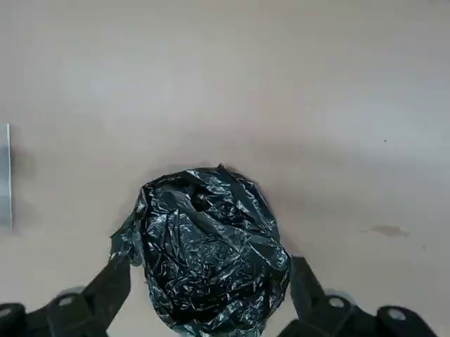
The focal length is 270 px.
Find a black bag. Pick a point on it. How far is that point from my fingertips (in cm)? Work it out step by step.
Where the fingertips would meet: pixel (211, 260), depth ≈ 15.6 cm
Black bag: pixel (205, 293), depth ≈ 59.1 cm
Ahead = object depth - fingertip depth = 59.1 - 15.6 = 43.5 cm
Right of the fingertips ≈ -3.7 cm
Down from the fingertips ≈ 21.2 cm
Distance = sqrt(ahead^2 + right^2 + down^2) = sqrt(43.5^2 + (-3.7)^2 + 21.2^2) = 48.5 cm
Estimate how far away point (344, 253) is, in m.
0.585
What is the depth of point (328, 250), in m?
0.584
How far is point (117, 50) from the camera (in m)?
0.512
